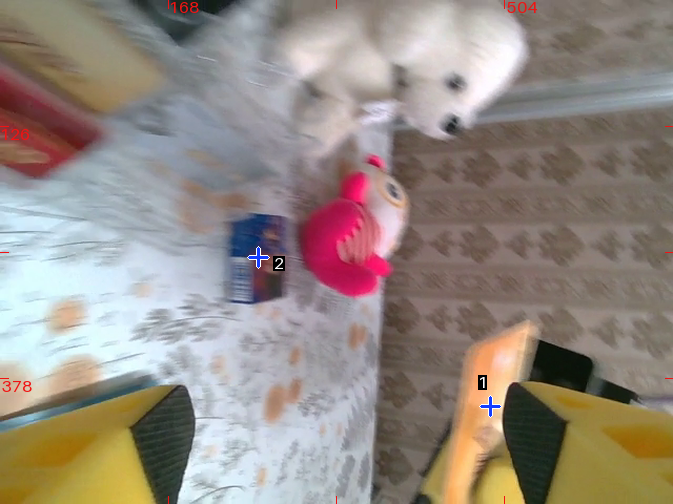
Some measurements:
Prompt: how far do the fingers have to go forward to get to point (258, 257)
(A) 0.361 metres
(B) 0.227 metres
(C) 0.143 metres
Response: (B)

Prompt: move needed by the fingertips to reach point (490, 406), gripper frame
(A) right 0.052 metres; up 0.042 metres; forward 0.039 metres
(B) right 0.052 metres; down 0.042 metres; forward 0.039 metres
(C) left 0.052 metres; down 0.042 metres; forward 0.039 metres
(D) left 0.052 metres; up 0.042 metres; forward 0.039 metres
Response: (B)

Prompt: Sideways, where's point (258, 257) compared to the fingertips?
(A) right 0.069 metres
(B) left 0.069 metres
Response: (B)

